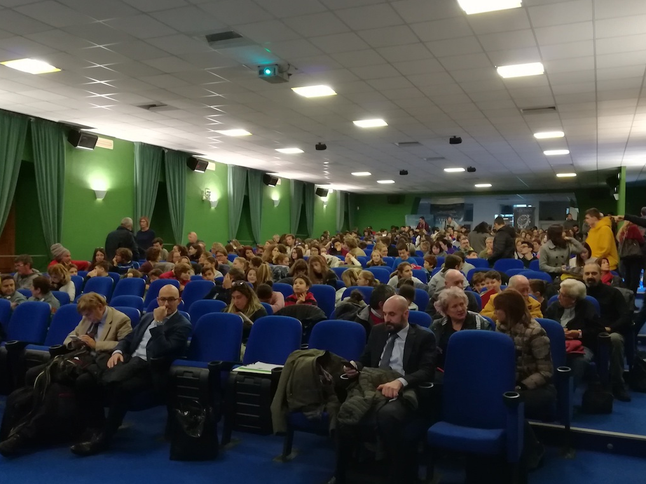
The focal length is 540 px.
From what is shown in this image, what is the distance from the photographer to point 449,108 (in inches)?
311

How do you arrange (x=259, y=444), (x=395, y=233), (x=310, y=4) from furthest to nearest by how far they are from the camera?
(x=395, y=233) → (x=310, y=4) → (x=259, y=444)

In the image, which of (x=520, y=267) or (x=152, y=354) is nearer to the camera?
(x=152, y=354)

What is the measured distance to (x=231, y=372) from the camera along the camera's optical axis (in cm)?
372

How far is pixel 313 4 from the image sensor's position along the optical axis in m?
4.47

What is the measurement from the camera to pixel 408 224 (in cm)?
2256

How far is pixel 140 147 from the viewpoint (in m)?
11.5

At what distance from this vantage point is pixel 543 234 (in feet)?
47.0

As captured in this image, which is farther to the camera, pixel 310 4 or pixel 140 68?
pixel 140 68

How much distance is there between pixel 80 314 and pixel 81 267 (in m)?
5.10

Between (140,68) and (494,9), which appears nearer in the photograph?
(494,9)

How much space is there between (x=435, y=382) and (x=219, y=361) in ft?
4.90

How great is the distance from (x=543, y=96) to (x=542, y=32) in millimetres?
2359

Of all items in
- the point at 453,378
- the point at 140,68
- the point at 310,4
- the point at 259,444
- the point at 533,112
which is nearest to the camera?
the point at 453,378

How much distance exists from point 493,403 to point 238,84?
5226 millimetres

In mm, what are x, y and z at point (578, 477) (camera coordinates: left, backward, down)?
(-1498, -3100, 1383)

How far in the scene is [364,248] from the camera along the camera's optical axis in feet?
43.1

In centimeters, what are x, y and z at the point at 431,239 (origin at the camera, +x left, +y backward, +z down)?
(-238, -1182, -6)

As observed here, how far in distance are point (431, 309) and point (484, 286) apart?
2.12ft

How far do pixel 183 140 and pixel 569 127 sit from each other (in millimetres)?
7266

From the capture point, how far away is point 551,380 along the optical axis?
3254mm

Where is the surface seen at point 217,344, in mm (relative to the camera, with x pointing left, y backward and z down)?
(788, -4092, 772)

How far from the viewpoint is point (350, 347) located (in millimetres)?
3684
